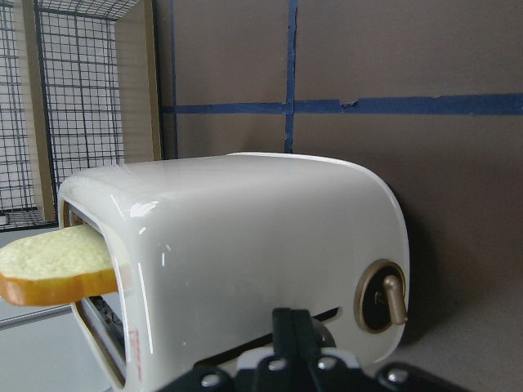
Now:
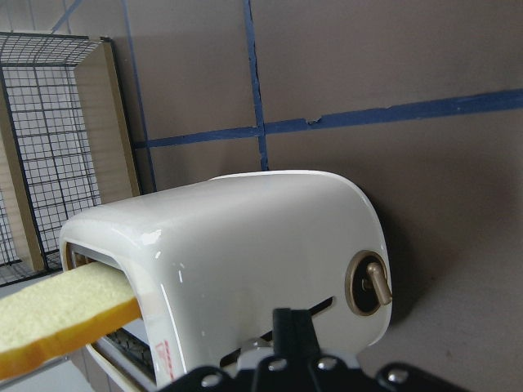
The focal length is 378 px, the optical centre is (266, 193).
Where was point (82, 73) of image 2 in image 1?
[122, 29]
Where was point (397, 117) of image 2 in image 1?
[447, 111]
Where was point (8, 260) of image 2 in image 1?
[26, 205]
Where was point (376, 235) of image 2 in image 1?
[400, 244]
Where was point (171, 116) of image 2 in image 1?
[201, 82]
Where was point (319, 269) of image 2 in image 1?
[327, 273]
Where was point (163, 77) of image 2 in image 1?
[198, 40]
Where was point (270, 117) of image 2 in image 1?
[302, 94]
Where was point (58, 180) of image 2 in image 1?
[84, 135]
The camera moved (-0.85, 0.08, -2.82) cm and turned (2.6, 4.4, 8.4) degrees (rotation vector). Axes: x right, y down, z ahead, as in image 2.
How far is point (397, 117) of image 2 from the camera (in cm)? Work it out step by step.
In image 1: (447, 111)
Lens distortion: small
With the camera's turn undone = (447, 111) rotated by (-2.6, -4.4, -8.4) degrees = (399, 109)
Shift in y = 109 - 117 = -8 px, too small to triangulate
Estimated depth ≈ 24.2 cm
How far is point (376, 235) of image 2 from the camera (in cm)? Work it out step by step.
In image 1: (400, 244)
Lens distortion: small
With the camera's turn undone = (400, 244) rotated by (-2.6, -4.4, -8.4) degrees = (376, 242)
Shift in y = 242 - 235 = 7 px, too small to triangulate
Estimated depth ≈ 24.5 cm
